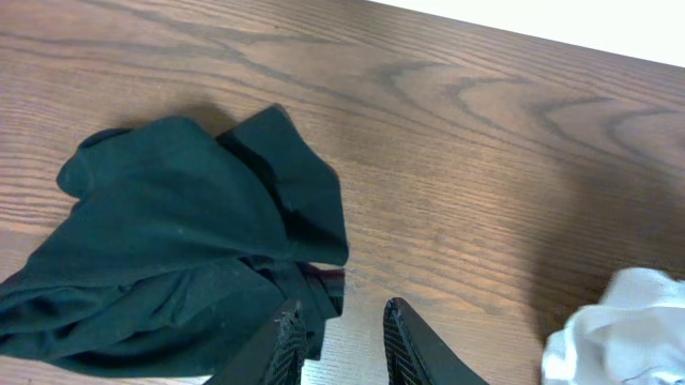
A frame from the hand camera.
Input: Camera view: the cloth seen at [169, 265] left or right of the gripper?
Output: left
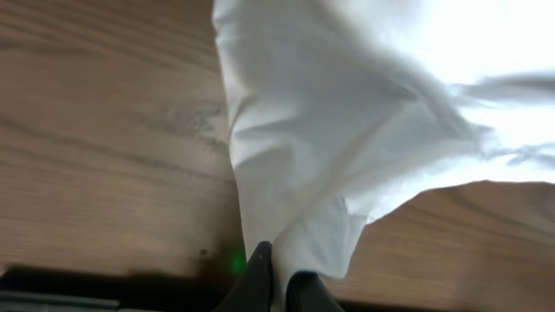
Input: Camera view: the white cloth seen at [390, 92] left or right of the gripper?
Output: right
